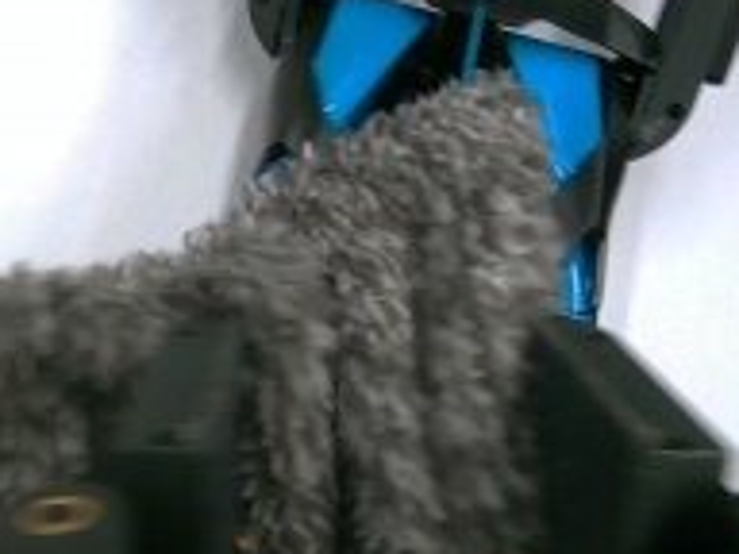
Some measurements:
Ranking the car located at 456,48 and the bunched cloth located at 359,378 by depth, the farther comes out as the car.
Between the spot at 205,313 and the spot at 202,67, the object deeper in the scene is the spot at 202,67.
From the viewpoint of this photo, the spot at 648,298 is 17.3 cm away.
